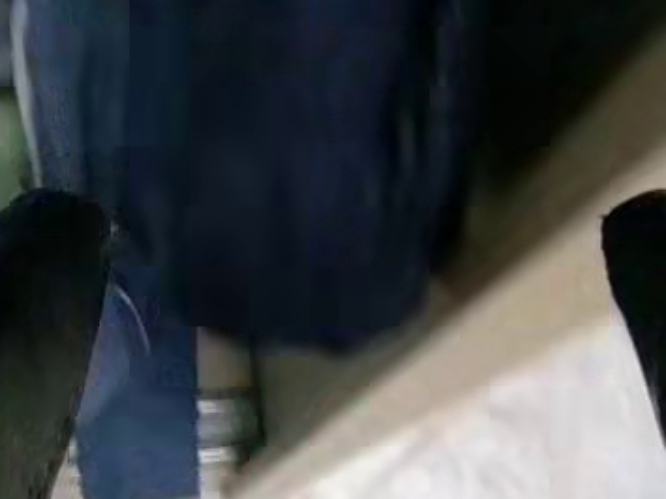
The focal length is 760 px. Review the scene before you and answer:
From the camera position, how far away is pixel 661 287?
87 mm

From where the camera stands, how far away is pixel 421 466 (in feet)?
2.382

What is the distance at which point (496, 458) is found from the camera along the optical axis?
75.4cm

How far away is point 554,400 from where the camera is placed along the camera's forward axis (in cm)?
78.0

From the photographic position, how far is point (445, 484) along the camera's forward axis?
73.8cm

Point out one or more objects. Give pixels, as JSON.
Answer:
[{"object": "navy trousers", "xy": [293, 66]}]

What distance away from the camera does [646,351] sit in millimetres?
92

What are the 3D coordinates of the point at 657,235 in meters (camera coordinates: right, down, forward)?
(0.037, -0.002, 0.089)

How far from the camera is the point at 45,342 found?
0.077 m

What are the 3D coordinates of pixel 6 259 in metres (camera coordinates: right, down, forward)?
(-0.032, 0.001, 0.074)

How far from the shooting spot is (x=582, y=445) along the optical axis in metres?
0.777
